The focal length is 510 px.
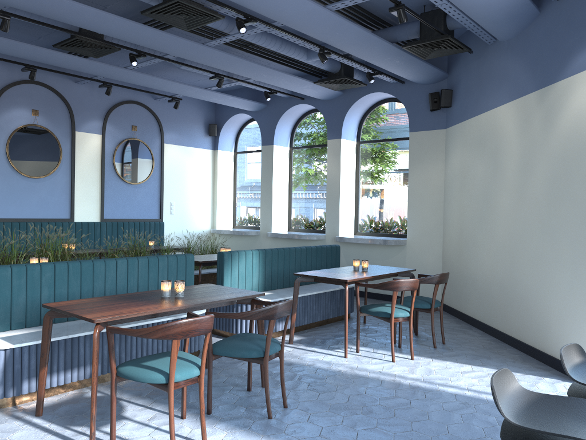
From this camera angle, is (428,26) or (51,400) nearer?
(51,400)

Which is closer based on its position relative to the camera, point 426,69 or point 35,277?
point 35,277

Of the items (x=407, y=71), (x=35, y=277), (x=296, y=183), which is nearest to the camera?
(x=35, y=277)

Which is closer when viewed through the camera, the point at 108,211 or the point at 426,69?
the point at 426,69

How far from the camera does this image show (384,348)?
5294 millimetres

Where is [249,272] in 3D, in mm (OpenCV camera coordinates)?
(-496, 607, 5822)

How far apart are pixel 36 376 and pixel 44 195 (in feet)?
17.3

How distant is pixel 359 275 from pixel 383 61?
2969 millimetres

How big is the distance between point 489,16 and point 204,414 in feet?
14.7

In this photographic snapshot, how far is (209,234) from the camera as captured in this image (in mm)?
10865

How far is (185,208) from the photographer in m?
10.4

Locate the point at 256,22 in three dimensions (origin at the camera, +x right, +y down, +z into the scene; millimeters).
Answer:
(-389, -2076, 5344)

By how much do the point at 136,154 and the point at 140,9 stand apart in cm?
354

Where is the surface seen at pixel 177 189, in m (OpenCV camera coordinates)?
(-2.33, -0.60, 10.20)

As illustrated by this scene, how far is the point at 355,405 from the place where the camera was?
3720 mm

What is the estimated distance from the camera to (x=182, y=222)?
406 inches

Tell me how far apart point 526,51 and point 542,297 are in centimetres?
256

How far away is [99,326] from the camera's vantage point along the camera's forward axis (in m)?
3.02

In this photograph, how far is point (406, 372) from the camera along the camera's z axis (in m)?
4.51

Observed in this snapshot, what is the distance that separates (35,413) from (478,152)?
18.1 feet

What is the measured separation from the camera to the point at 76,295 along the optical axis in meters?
4.27

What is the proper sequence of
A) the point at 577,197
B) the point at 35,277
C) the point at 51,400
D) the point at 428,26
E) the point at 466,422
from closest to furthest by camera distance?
the point at 466,422 → the point at 51,400 → the point at 35,277 → the point at 577,197 → the point at 428,26

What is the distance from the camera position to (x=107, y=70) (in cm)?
743
